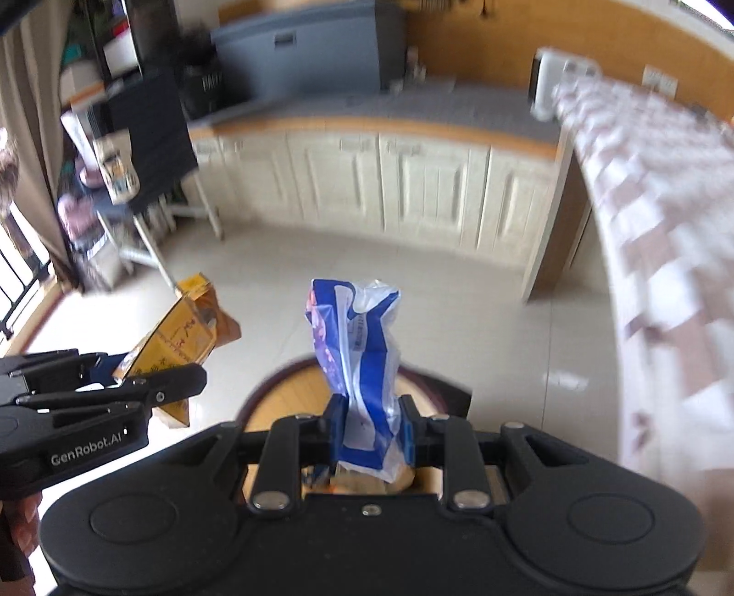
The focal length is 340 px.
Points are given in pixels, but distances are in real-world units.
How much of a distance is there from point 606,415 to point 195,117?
1.805 metres

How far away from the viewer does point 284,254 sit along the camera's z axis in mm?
1303

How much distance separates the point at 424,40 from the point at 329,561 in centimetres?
156.9

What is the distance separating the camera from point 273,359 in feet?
3.287

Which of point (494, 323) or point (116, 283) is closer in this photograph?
point (494, 323)

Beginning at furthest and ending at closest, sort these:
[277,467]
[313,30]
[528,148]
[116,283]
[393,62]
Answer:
[116,283] → [393,62] → [313,30] → [528,148] → [277,467]

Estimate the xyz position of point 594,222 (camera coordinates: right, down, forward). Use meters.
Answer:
(0.685, -0.299, 0.875)

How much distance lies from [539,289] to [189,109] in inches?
59.61

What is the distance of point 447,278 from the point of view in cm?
115.5

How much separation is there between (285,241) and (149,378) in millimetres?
1290

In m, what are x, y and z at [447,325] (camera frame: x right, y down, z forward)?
(0.222, 0.020, 1.032)

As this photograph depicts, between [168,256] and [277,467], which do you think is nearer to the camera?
[277,467]

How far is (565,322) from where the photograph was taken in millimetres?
999

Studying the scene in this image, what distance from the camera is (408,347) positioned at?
994mm

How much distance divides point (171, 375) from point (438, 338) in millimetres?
899

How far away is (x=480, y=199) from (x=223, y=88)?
45.68 inches

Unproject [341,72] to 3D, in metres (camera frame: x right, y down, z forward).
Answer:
(-0.116, -0.873, 0.977)

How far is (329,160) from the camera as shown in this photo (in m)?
1.085

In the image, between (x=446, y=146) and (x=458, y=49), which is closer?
(x=446, y=146)

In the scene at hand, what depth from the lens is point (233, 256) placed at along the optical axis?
1.335m

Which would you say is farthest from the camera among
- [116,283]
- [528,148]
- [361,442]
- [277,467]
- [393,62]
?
[116,283]

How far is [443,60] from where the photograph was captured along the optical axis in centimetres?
110.3

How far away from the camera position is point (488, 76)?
3.597 feet
